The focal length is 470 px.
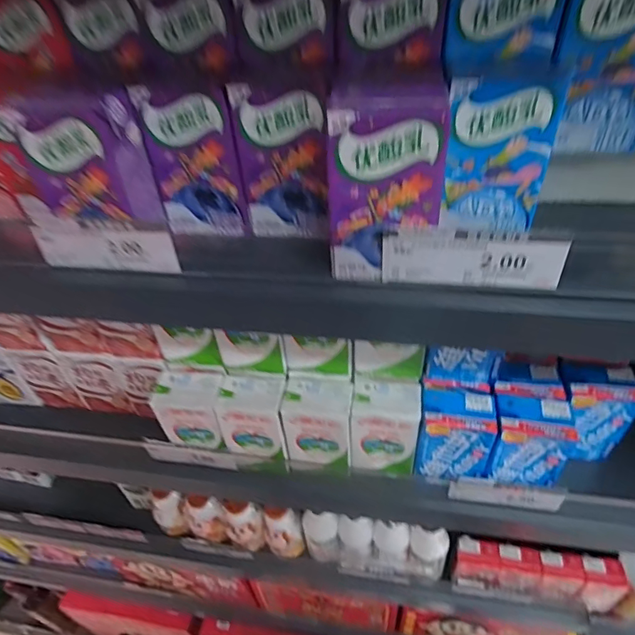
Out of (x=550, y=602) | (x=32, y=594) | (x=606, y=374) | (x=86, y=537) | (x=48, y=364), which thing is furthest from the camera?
(x=32, y=594)

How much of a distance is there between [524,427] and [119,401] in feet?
1.481

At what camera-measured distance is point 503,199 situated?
0.302m

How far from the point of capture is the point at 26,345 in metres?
0.524

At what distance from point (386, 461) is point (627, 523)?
0.775 ft

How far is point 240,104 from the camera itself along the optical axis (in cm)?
28.9

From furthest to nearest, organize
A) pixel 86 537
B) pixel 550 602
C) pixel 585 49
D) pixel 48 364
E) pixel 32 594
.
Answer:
pixel 32 594, pixel 86 537, pixel 550 602, pixel 48 364, pixel 585 49

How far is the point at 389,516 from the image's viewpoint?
58.5cm

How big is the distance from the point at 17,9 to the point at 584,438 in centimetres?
60.0

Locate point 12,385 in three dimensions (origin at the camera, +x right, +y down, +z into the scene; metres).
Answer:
(-0.386, 0.086, 0.597)

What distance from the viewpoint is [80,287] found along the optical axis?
1.146ft

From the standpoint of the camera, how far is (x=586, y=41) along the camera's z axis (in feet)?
0.892

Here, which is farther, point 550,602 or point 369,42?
point 550,602

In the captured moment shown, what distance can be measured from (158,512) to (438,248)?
0.640 metres

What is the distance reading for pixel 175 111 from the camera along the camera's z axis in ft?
0.983

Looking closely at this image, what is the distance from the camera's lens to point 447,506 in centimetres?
50.3

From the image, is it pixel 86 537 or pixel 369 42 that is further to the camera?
pixel 86 537

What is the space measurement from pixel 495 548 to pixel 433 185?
0.547m

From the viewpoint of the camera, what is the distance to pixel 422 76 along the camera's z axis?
0.302m

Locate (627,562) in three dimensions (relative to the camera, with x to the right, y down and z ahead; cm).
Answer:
(40.0, 31.7, 60.9)

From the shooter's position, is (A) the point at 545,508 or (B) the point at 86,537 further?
(B) the point at 86,537

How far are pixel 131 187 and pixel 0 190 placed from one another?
0.512 feet

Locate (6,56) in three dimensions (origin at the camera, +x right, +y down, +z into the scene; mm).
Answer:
(-233, -196, 353)
